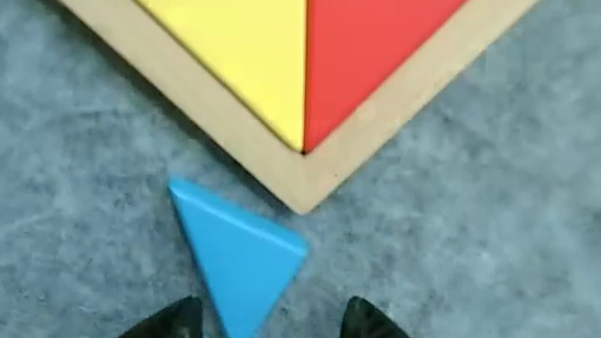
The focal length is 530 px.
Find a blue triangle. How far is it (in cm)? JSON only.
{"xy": [242, 256], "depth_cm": 11.9}
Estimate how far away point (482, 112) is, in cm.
11.2
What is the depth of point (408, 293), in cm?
13.0
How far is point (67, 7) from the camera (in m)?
0.11
